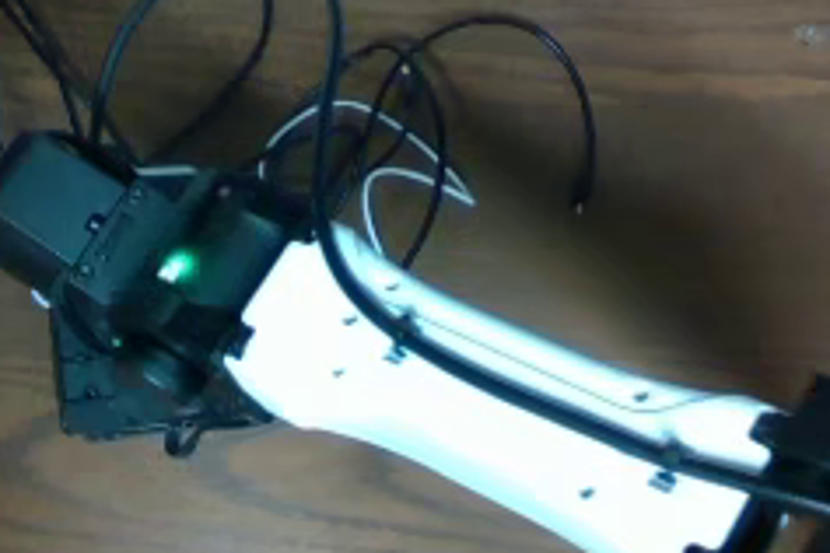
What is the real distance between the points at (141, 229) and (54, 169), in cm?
4.1
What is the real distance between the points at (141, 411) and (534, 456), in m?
0.28
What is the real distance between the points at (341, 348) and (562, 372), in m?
0.07
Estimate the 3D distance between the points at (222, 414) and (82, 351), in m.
0.07
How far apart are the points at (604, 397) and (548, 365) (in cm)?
2.1
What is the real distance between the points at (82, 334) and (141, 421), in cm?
4.8
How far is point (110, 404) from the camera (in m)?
0.73
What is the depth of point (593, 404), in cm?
48.5
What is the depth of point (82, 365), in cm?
72.9
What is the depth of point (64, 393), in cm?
72.3
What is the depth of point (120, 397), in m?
0.73
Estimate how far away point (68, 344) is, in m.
0.73
